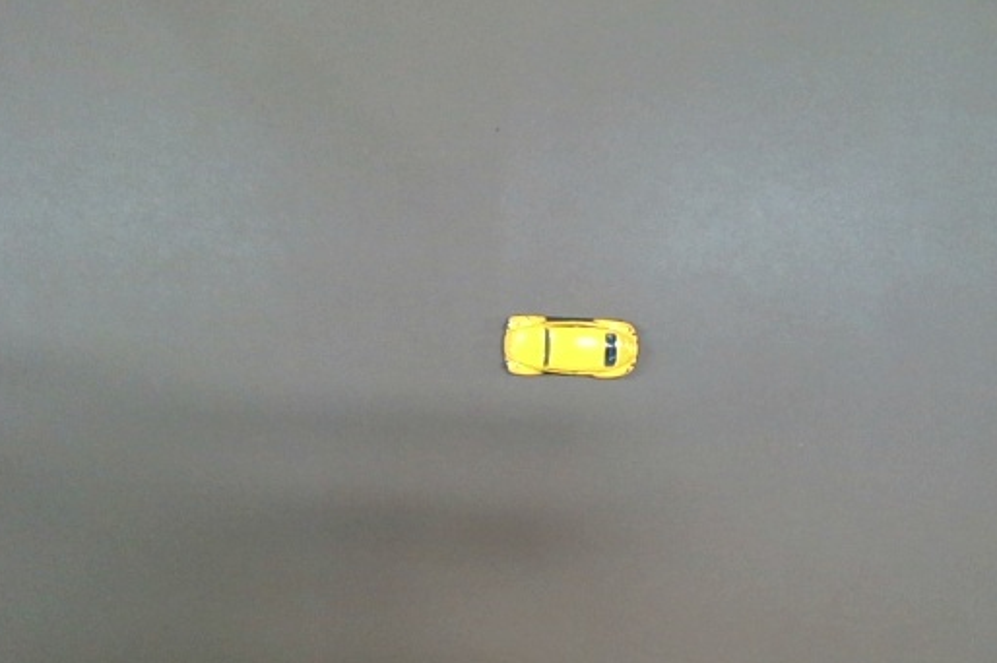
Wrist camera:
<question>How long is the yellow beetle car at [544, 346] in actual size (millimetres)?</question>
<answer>roughly 104 mm</answer>
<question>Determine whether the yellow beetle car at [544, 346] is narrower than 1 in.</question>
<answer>no</answer>
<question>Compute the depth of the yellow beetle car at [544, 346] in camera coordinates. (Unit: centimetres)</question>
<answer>roughly 58.5 cm</answer>
